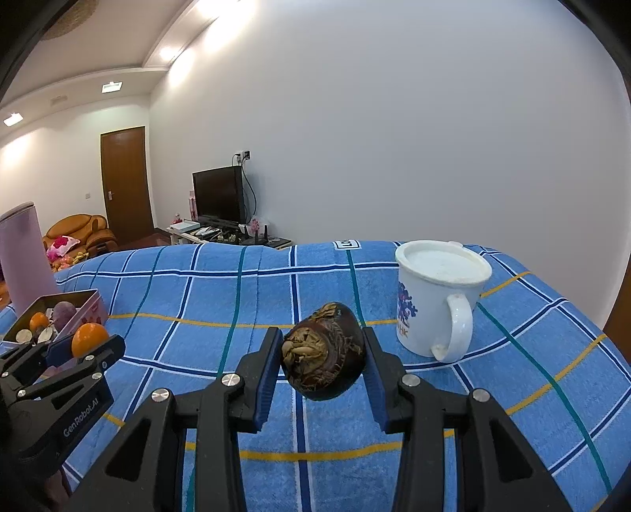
> Along the viewing direction, how far away is the white mug at pixel (438, 299) (m)? Roughly is fine. Format: JSON
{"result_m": 0.19}
> I need to know: is the spot at (192, 335) nearer the camera than the spot at (267, 259) is? Format: JSON
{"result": true}
> Camera-to-spot at (404, 405) range (m)? Roughly is fine. Format: JSON
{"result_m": 0.07}
> Is the spot at (380, 292) at less than 0.4 m from the camera? Format: JSON
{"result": true}
